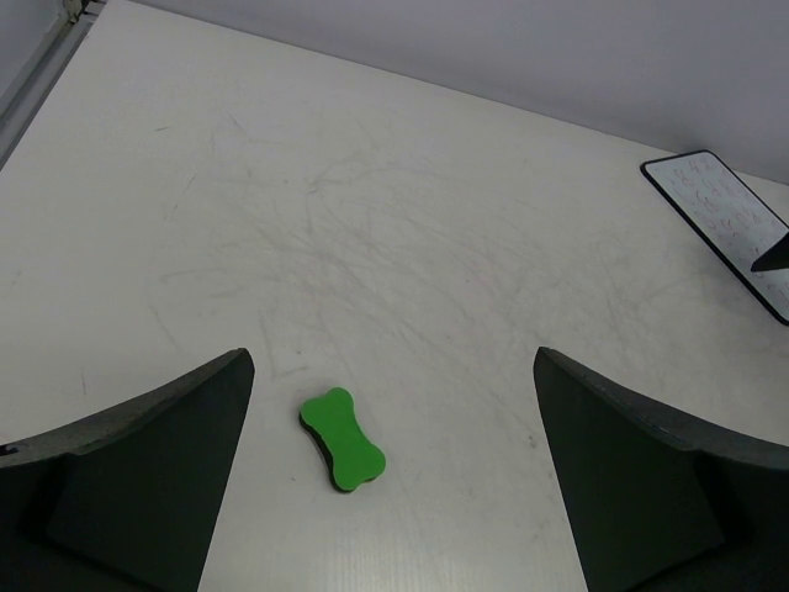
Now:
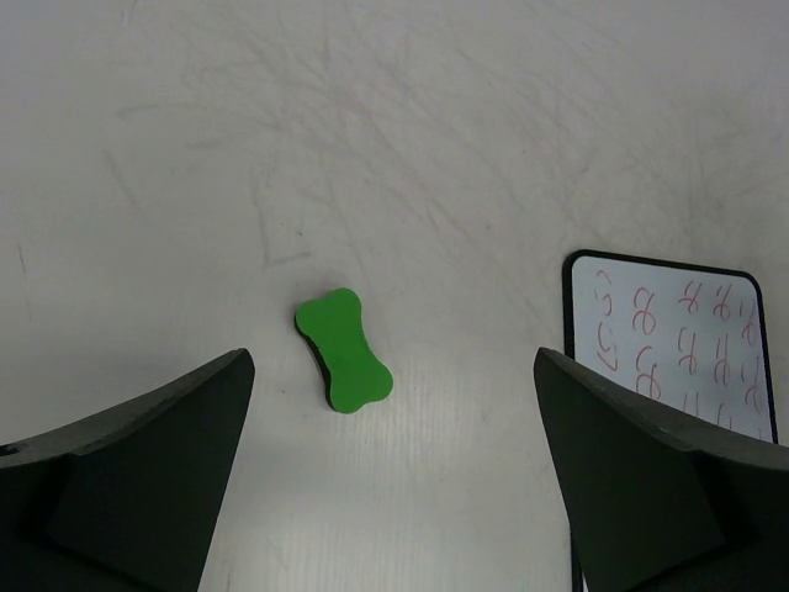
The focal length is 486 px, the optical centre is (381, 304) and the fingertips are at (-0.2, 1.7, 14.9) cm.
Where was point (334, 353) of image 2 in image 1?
[334, 439]
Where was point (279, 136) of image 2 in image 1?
[279, 285]
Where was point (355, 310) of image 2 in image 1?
[348, 403]
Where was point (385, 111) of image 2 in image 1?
[357, 262]
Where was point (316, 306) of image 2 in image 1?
[316, 402]
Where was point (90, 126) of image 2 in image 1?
[139, 287]
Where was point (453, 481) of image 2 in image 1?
[451, 553]
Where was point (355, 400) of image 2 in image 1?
[355, 477]
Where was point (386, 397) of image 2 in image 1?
[381, 475]
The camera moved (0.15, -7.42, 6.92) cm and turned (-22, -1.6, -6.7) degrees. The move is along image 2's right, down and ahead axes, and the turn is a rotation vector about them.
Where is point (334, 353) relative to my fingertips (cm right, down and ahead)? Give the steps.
Same point in image 1: (334, 439)
Lens distortion: small
With the camera's turn undone = (334, 439) rotated by (22, 1.6, 6.7) degrees = (345, 244)
Disparity in y = 244 − 353 = -109 px
Pixels from centre = 244 − 304 = -60 px
Depth = (focal length × move down − pixels from centre × move ahead) / disparity = (486 × (-7.42) − (-60) × 6.92) / (-109) = (-3606.12 − (-415.2)) / (-109) = -3190.92 / (-109) = 29.3 cm
Right of the camera = (x − centre x) × depth / focal length = (334 − 381) × 29.3 / 486 = -2.8 cm
Down from the camera = (y − centre y) × depth / focal length = (353 − 304) × 29.3 / 486 = 3.0 cm
Offset = (right, down, depth) − fingertips = (-2.8, 3.0, 29.3) − (-0.2, 1.7, 14.9) = (-2.6, 1.3, 14.4) cm
Between the fingers? no
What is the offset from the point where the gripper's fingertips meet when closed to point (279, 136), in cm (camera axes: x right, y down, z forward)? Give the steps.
Same point in image 1: (279, 285)
Lens distortion: small
With the camera's turn undone = (279, 285) rotated by (22, 1.6, 6.7) degrees = (299, 74)
Disparity in y = 74 − 136 = -62 px
Pixels from centre = 74 − 304 = -230 px
Depth = (focal length × move down − pixels from centre × move ahead) / disparity = (486 × (-7.42) − (-230) × 6.92) / (-62) = (-3606.12 − (-1591.6)) / (-62) = -2014.52 / (-62) = 32.5 cm
Right of the camera = (x − centre x) × depth / focal length = (279 − 381) × 32.5 / 486 = -6.8 cm
Down from the camera = (y − centre y) × depth / focal length = (136 − 304) × 32.5 / 486 = -11.2 cm
Offset = (right, down, depth) − fingertips = (-6.8, -11.2, 32.5) − (-0.2, 1.7, 14.9) = (-6.6, -12.9, 17.6) cm
Between the fingers? no
